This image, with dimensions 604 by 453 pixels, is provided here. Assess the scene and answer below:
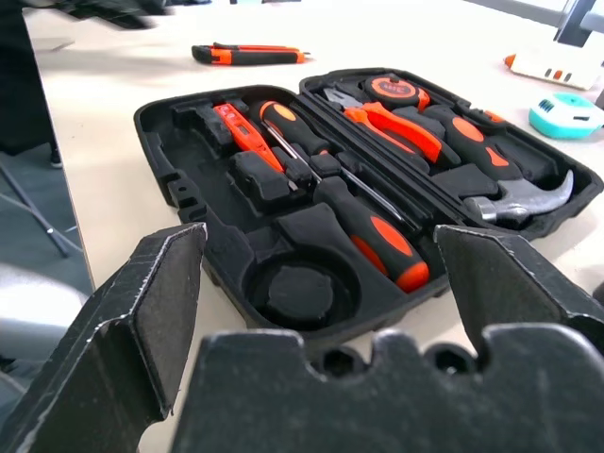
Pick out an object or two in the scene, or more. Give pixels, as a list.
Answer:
- case (203, 192)

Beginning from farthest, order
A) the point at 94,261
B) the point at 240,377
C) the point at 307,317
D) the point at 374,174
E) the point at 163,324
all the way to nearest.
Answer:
the point at 374,174 → the point at 94,261 → the point at 307,317 → the point at 163,324 → the point at 240,377

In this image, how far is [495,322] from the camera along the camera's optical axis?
0.244 feet

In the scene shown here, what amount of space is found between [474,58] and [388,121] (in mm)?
342

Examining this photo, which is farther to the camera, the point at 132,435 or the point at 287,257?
the point at 287,257

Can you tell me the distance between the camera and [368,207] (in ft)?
0.786

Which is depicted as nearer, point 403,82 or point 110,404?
point 110,404

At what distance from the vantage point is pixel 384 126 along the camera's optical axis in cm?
32.1

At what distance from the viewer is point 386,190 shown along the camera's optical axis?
0.250 metres

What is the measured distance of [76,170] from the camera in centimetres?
27.6

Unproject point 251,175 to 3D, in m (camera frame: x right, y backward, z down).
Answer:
(-0.029, -0.244, -0.030)

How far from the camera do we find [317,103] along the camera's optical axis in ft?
1.057

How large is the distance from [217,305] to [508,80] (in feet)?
1.617

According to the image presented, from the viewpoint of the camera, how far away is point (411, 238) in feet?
0.740

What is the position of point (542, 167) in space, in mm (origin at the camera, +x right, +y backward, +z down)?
(187, -283, -41)

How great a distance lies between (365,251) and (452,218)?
5.8cm

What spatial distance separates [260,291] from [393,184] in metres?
0.121

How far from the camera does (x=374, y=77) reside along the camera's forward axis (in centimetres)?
38.2
